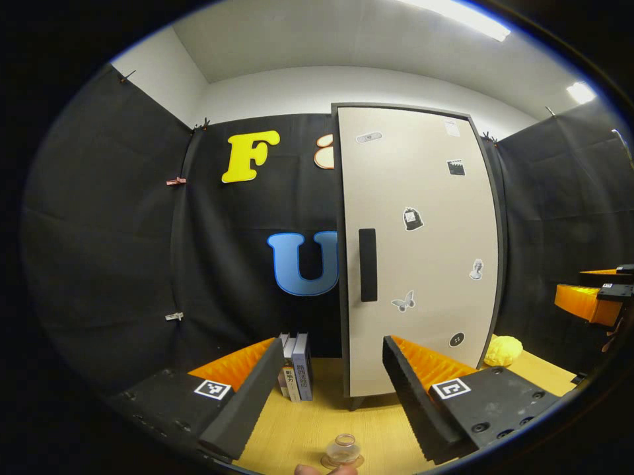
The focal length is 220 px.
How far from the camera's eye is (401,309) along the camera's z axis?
39.3 centimetres

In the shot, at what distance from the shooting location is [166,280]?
2.601 ft

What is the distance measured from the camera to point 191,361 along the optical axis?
2.534 feet

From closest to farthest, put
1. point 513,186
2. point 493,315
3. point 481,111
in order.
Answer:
point 493,315 < point 513,186 < point 481,111

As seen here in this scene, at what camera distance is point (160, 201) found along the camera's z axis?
78.8 centimetres

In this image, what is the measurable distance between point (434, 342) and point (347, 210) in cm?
39.3

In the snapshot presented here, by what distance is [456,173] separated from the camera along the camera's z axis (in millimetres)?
390

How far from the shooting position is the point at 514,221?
795 millimetres

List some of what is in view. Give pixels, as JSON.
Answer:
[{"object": "coaster", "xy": [341, 460]}]

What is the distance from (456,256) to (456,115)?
437 millimetres

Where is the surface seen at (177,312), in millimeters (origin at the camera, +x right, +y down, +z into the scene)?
(-692, 404, 820)

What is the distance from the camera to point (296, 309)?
3.076ft

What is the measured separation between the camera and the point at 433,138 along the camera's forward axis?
40.1cm

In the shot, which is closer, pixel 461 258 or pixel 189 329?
pixel 461 258

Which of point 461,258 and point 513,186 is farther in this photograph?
point 513,186

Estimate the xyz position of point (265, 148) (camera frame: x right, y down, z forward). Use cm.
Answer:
(-27.0, -50.9, 97.1)

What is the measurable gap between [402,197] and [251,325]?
0.941 m

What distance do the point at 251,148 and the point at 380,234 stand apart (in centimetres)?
89.2
